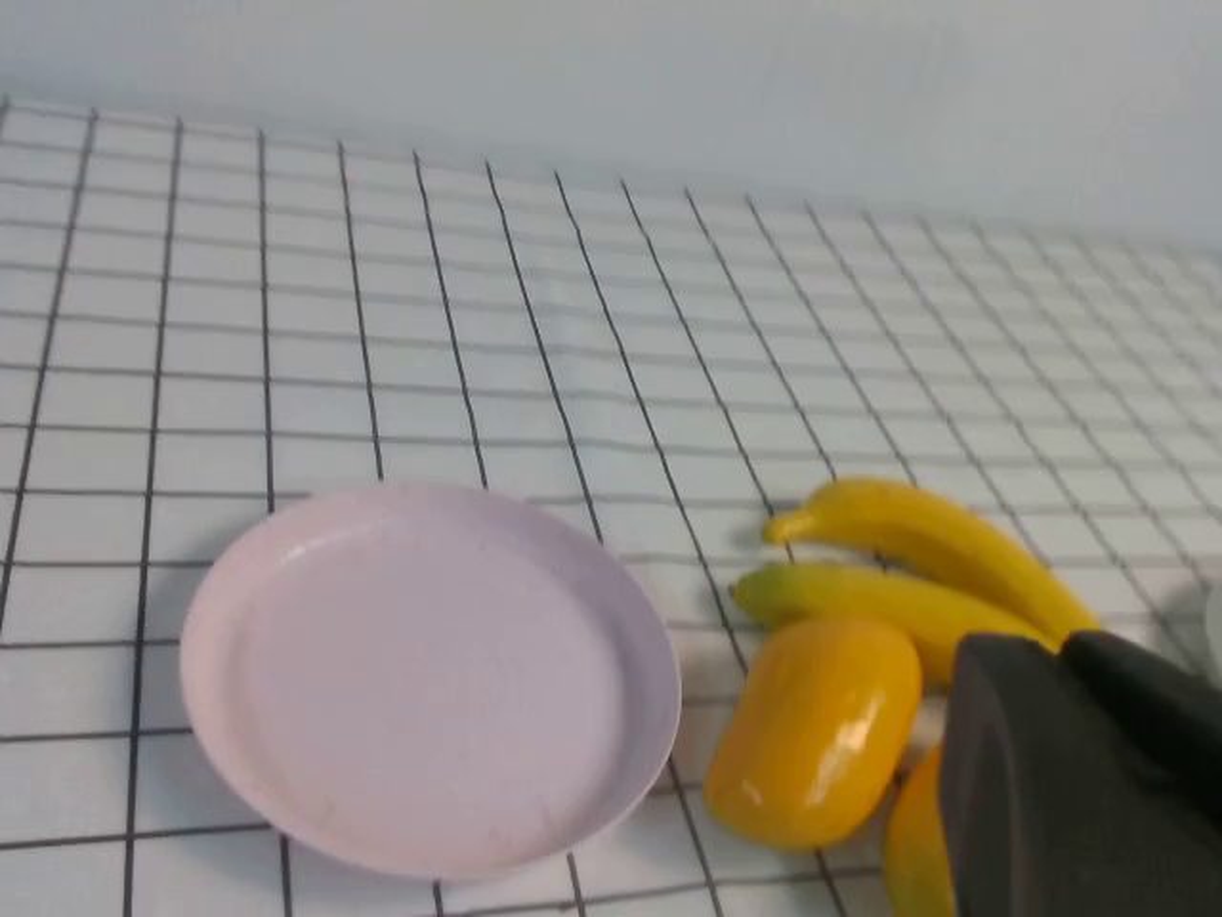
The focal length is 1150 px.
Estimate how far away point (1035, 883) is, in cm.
6.6
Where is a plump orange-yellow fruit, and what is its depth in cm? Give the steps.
Position in the image: (816, 734)
Endpoints: (769, 845), (863, 622)
Size in the image = sqrt((863 - 769)^2 + (845 - 622)^2) = 242 px
True size: about 9.1 cm
Distance = focal length * true size / size in the image = 1150 * 9.1 / 242 = 43.2 cm
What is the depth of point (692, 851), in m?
0.417
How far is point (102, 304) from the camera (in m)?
0.561
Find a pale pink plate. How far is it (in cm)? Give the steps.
Position in the image: (430, 679)
Endpoints: (182, 682), (678, 682)
Size in the image = 678 - 182 = 496 px
True size: about 18.0 cm
Distance = focal length * true size / size in the image = 1150 * 18.0 / 496 = 41.7 cm
